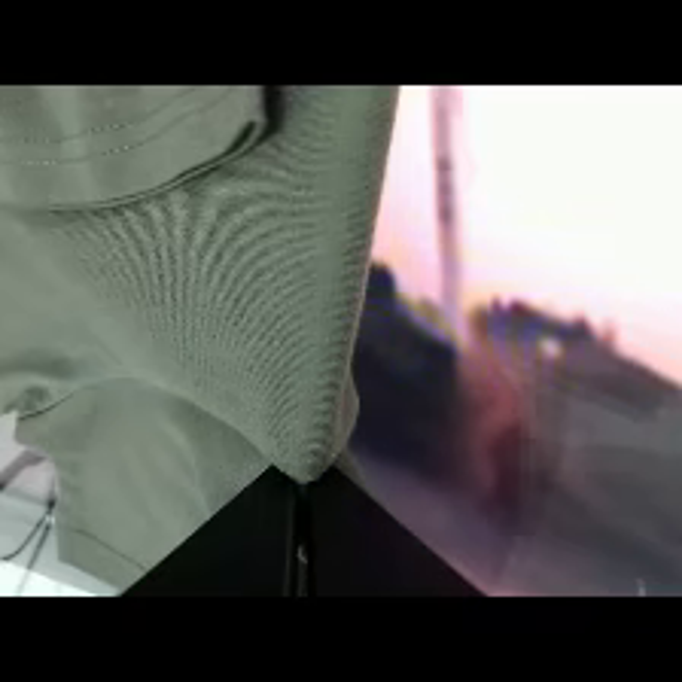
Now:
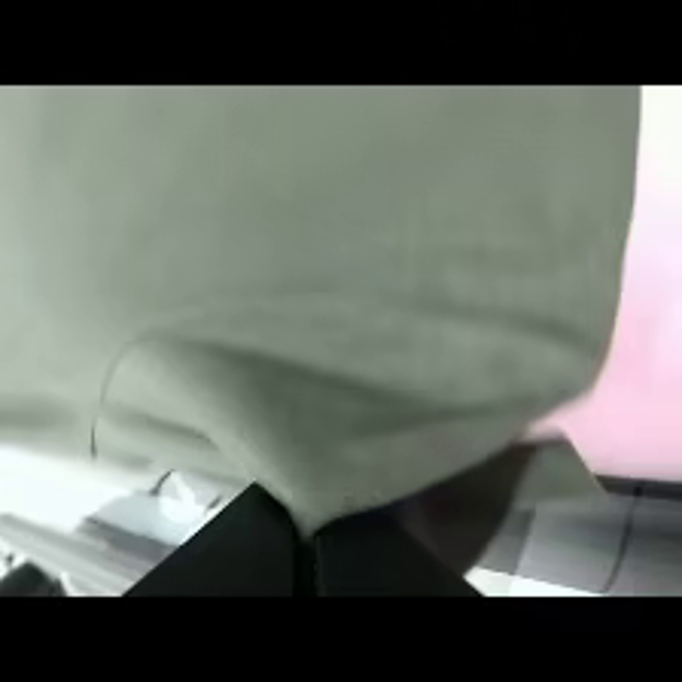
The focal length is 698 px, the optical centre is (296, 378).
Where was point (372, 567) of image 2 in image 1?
on the gripper
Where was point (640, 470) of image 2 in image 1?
out of view
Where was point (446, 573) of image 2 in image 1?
on the gripper
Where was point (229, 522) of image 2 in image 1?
on the gripper
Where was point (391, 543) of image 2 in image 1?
on the gripper
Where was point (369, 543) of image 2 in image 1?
on the gripper
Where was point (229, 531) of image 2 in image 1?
on the gripper
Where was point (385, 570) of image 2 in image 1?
on the gripper
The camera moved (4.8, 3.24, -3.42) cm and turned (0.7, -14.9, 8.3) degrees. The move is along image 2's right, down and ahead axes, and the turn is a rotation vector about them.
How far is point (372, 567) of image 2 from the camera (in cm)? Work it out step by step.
Same point in image 1: it moves with the camera, so can't triangulate
Depth ≈ 13.1 cm
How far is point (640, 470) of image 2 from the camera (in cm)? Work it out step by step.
Same point in image 1: out of view, so can't triangulate
Depth ≈ 18.6 cm
